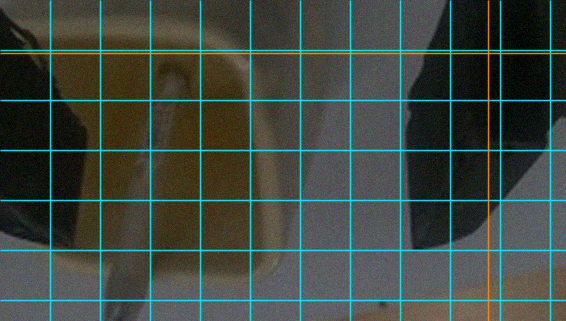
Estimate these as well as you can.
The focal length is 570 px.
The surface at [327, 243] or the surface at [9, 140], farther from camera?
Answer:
surface at [327, 243]
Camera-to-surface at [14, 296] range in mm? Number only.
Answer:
371
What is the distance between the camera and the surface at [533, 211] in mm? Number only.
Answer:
267
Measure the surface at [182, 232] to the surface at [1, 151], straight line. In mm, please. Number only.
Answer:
107
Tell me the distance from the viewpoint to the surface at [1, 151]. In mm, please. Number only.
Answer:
84
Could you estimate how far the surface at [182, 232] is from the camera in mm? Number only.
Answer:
188
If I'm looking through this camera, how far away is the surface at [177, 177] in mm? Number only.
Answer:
212
